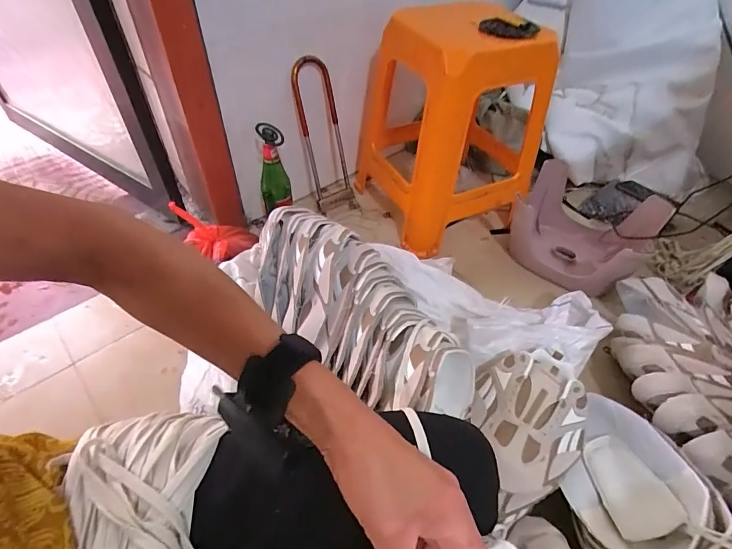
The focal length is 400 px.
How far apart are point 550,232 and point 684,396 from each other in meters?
0.522

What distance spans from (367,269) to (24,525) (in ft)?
1.589

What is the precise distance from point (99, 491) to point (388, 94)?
0.978 m

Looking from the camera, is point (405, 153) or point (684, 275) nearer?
point (684, 275)

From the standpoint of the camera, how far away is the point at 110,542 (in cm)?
27.1

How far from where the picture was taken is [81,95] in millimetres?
920

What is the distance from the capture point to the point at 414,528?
0.699 feet

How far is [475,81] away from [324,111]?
332 millimetres

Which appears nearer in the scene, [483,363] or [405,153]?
[483,363]

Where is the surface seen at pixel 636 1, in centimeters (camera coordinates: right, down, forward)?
(74.4, -75.1, 111.4)

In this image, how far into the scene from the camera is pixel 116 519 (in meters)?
0.277

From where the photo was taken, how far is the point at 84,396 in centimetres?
74.2

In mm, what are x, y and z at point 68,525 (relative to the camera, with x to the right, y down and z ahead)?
(-207, 174, 281)

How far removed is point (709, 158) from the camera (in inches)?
44.92

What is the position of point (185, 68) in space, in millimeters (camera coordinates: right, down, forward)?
(-315, -360, 707)

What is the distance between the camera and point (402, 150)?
3.918 ft

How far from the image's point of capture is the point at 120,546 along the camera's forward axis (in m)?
0.268

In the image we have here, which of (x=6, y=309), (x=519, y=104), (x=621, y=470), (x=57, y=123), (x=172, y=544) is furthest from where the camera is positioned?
(x=519, y=104)

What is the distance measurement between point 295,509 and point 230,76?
0.795m

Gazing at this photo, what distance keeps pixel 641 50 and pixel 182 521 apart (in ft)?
4.871

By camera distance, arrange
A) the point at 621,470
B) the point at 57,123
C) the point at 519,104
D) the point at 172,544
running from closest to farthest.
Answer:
the point at 172,544
the point at 621,470
the point at 57,123
the point at 519,104

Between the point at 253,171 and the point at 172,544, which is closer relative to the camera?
the point at 172,544

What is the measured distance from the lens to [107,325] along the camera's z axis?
80.5 cm
